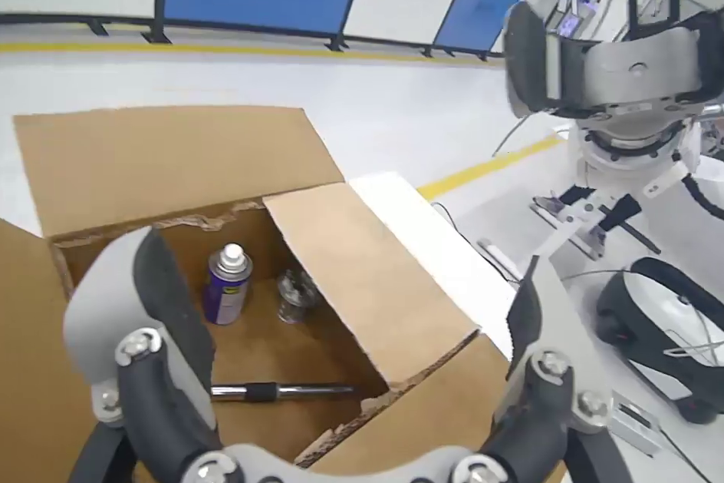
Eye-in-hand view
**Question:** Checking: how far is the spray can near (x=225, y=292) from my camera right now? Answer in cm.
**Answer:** 38.7 cm

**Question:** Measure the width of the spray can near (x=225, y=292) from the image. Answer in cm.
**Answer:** 4.0 cm

